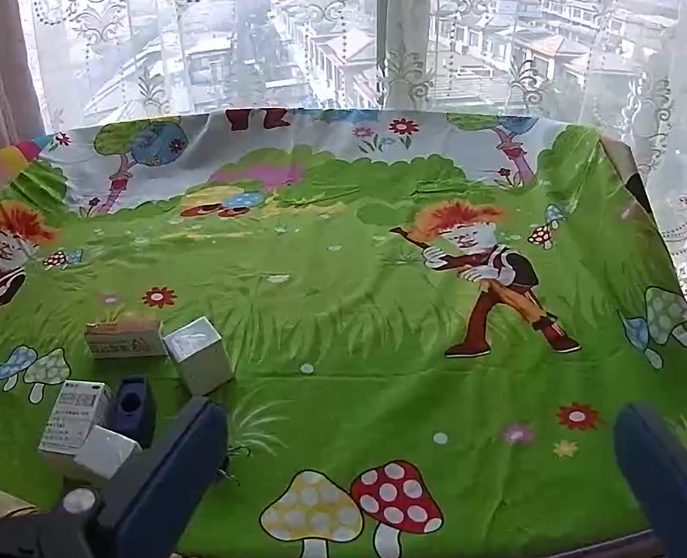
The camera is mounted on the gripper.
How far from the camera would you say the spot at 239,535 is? Roughly 27.0cm.
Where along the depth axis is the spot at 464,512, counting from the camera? 27.1cm.
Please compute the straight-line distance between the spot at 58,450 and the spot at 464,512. Somewhere around 27.8cm.
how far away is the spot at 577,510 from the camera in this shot The spot at 577,510 sits about 25.8cm away.
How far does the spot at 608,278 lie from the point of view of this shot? Estimated at 40.1cm.
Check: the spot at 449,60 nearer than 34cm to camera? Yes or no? no
